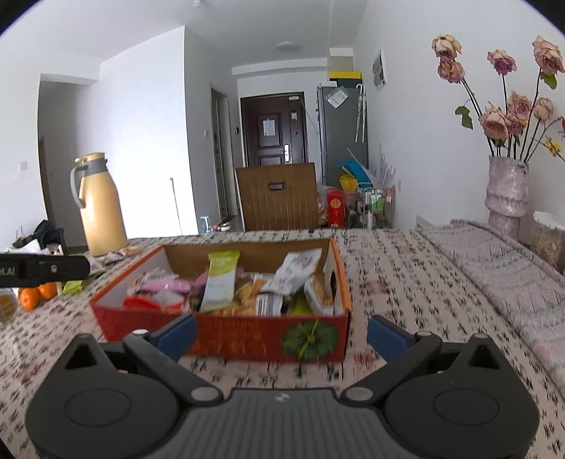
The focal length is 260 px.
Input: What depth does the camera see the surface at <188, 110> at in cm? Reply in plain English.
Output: Maybe 246 cm.
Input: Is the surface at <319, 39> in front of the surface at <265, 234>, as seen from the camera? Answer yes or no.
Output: No.
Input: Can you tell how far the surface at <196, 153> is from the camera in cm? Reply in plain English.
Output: It's about 278 cm away.
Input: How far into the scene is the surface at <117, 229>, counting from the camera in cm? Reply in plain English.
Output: Depth: 67 cm.
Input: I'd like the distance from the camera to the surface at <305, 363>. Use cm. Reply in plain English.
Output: Looks like 27 cm.
